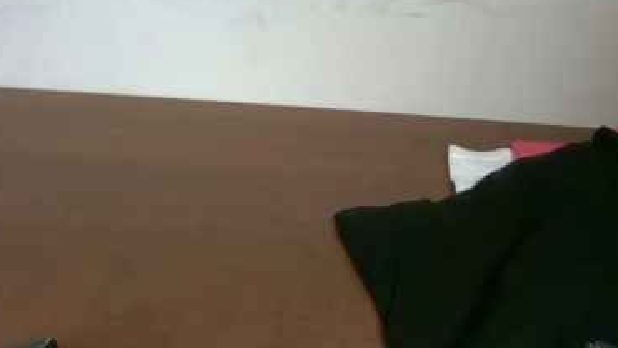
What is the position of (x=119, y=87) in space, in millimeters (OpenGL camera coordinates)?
(-222, 101, -634)

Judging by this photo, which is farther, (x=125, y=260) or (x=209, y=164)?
(x=209, y=164)

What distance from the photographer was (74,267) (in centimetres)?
37.4

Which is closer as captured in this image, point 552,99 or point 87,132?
point 87,132

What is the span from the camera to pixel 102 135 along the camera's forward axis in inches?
21.46

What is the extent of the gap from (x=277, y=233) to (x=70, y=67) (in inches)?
14.51

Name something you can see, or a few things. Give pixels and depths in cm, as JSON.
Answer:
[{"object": "black cloth", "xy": [590, 287], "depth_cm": 35.0}]

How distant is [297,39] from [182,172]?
0.689ft

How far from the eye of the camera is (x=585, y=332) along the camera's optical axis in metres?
0.315

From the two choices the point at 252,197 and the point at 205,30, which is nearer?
the point at 252,197

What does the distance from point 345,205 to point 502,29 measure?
0.286 meters

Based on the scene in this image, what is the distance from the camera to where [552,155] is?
47.7 centimetres

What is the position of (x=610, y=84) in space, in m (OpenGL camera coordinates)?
(0.341, 0.102, -0.602)

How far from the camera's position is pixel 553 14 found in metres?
0.568

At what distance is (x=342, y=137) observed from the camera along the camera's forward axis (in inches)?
22.16

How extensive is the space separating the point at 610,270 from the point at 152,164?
0.383 m

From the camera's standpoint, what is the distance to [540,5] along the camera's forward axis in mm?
564

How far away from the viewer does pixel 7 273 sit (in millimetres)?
365
